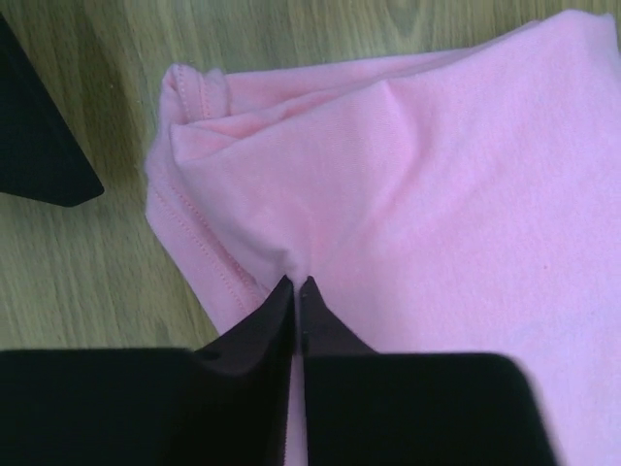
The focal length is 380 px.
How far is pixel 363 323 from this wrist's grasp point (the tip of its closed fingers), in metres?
0.034

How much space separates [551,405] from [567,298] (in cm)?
5.3

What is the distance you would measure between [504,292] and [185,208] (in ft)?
0.464

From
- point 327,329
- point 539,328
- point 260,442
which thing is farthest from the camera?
point 539,328

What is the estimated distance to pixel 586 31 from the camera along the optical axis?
0.163m

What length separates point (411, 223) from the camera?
0.520 feet

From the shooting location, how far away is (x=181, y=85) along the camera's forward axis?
5.80 inches

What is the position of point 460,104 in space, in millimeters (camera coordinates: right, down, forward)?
(61, -56, 156)

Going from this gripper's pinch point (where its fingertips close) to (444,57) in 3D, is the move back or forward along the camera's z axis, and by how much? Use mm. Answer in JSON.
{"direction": "forward", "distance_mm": 19}

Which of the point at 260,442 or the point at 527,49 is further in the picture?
the point at 527,49

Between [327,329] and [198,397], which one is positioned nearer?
[198,397]

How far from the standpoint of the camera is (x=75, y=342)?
16.2 cm

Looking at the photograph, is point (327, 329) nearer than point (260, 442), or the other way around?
point (260, 442)

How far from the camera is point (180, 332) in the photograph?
6.60 inches

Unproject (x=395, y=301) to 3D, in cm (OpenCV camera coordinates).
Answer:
(3.5, 2.6, 16.0)

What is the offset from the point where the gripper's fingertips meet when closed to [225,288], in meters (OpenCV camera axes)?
(-0.031, 0.005, 0.011)

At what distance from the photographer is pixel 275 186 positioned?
5.88 inches

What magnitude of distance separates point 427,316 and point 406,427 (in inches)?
5.51

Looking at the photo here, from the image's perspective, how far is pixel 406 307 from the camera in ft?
0.526

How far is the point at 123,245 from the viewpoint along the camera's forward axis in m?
0.161

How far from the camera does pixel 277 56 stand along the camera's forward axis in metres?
0.163

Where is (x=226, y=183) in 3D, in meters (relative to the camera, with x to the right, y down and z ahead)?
(-0.033, -0.021, 0.145)

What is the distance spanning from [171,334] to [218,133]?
0.089 metres

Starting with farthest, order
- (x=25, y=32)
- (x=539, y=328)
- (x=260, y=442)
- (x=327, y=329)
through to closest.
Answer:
(x=539, y=328) > (x=25, y=32) > (x=327, y=329) > (x=260, y=442)

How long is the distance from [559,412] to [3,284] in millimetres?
257

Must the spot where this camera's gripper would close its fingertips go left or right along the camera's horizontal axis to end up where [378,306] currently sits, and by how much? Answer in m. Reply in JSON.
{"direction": "right", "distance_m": 0.033}

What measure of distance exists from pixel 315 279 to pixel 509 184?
0.093 m
